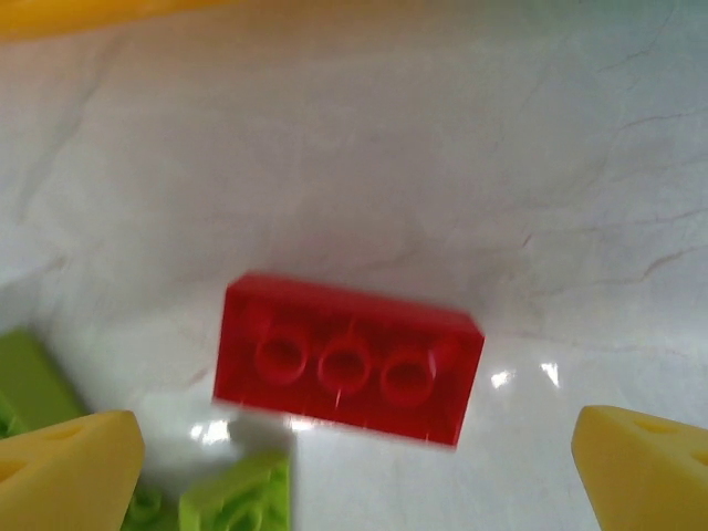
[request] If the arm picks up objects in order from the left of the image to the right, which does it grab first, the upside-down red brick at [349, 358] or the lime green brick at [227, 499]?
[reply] the lime green brick
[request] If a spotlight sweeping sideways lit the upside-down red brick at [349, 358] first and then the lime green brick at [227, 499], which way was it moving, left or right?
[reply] left
